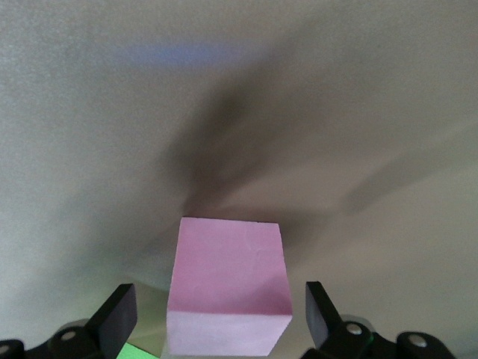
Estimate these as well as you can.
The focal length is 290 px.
Estimate depth: the pink block seen at [228, 295].
[A] 14.3 centimeters
[B] 7.0 centimeters
[C] 59.5 centimeters
[D] 29.2 centimeters
[A]
Lateral offset, tool tip to the pink block seen at [228, 295]?
0.4 centimeters right.
